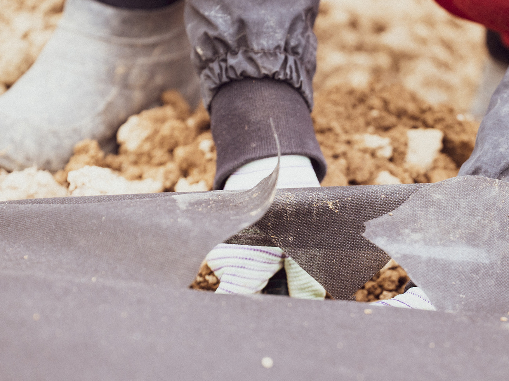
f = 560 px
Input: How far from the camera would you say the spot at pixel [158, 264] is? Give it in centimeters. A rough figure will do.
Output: 35
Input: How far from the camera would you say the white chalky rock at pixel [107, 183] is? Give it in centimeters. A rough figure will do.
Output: 55
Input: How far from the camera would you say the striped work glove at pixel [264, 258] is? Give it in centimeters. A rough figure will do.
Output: 48
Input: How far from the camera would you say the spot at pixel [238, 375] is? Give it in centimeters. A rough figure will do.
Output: 31
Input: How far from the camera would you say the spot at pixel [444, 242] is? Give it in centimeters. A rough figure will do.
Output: 37
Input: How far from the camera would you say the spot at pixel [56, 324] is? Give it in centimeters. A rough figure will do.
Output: 31
